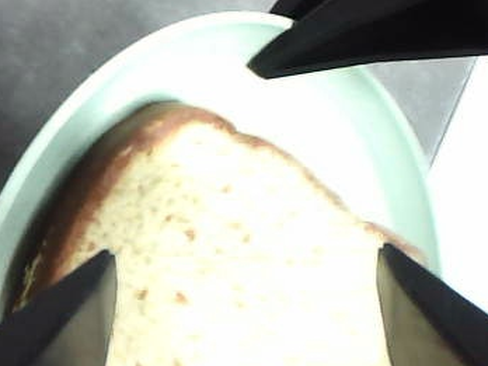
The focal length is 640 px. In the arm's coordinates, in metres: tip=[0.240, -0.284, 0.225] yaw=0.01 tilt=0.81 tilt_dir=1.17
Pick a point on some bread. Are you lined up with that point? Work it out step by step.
Bread: at (248, 335)
Going straight down, the gripper lands at: (175, 290)
Error right in the picture: about 0.023 m
Error up in the picture: about -0.011 m
Picture right, in the arm's axes = (cos(yaw), sin(yaw)) = (cos(0.01), sin(0.01)) = (1.000, 0.010)
Picture up, in the arm's axes = (-sin(yaw), cos(yaw)) = (-0.010, 1.000)
Move = error right * picture right + error up * picture up = 0.023 * (1.000, 0.010) + (-0.011) * (-0.010, 1.000) = (0.023, -0.011) m
Goal = tip + move = (0.240, -0.284) + (0.023, -0.011) = (0.263, -0.295) m
Length of the move = sqrt(0.023^2 + (-0.011)^2) = 0.025 m
Lined up (within 0.02 m)? 0.025 >= 0.02, so no
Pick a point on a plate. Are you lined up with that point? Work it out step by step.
Plate: at (337, 121)
Going straight down, the gripper lands at: (175, 290)
Error right in the picture: about 0.067 m
Error up in the picture: about 0.065 m
Picture right, in the arm's axes = (cos(yaw), sin(yaw)) = (cos(0.01), sin(0.01)) = (1.000, 0.010)
Picture up, in the arm's axes = (-sin(yaw), cos(yaw)) = (-0.010, 1.000)
Move = error right * picture right + error up * picture up = 0.067 * (1.000, 0.010) + 0.065 * (-0.010, 1.000) = (0.066, 0.066) m
Goal = tip + move = (0.240, -0.284) + (0.066, 0.066) = (0.306, -0.218) m
Length of the move = sqrt(0.066^2 + 0.066^2) = 0.093 m
Lined up (within 0.02 m)? 0.093 >= 0.02, so no
